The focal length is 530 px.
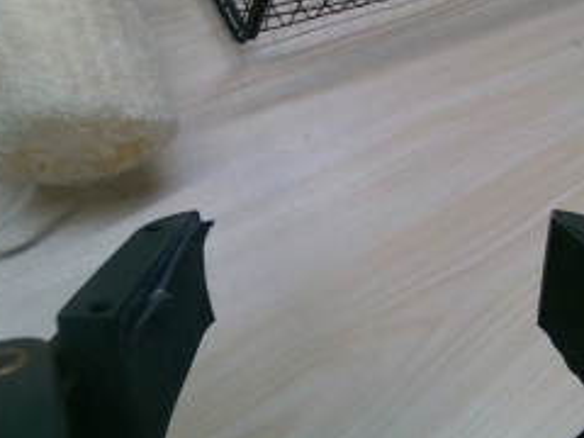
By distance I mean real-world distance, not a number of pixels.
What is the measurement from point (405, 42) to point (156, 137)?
0.137 meters

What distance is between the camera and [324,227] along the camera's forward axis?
20.8cm

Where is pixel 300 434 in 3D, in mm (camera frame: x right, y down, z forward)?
(3, 74, 184)

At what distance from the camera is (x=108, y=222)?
0.188 m

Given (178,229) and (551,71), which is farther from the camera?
(551,71)

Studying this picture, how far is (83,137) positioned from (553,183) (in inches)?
8.15

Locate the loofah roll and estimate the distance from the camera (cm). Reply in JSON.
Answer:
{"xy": [20, 49], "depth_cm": 13.6}

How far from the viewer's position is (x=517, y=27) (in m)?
0.270

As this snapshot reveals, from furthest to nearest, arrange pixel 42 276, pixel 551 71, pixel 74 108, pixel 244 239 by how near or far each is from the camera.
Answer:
pixel 551 71 > pixel 244 239 > pixel 42 276 > pixel 74 108

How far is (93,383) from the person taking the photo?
0.070 metres

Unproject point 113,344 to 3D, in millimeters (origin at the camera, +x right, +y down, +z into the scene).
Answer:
(-23, 16, 68)

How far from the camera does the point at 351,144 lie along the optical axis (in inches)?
8.75

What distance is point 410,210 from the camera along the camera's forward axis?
22.1 centimetres

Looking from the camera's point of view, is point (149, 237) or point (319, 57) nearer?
point (149, 237)

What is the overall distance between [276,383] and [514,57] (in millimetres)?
200

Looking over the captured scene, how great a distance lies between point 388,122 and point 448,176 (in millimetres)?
36

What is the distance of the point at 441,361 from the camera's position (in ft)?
0.671

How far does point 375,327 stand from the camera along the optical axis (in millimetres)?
202
